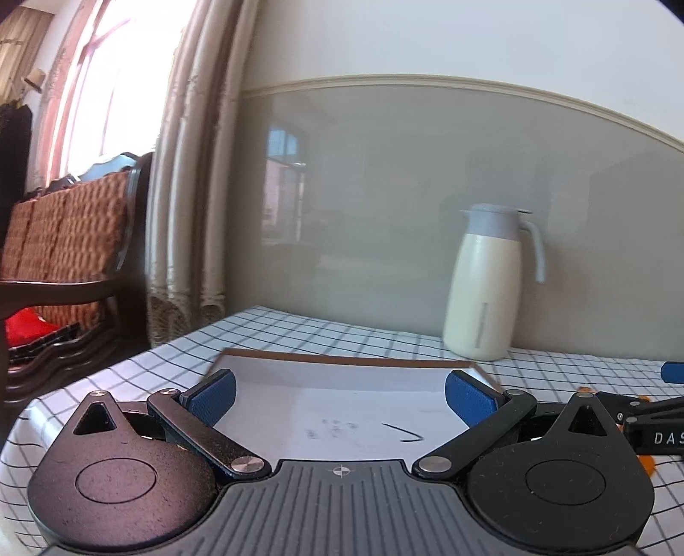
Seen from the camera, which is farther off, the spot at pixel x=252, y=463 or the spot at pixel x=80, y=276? The spot at pixel x=80, y=276
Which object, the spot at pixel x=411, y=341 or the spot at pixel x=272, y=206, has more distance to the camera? The spot at pixel x=272, y=206
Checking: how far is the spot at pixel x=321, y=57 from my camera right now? Approximately 635 mm
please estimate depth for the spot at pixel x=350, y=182 Approximately 660 mm
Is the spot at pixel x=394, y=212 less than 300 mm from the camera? No
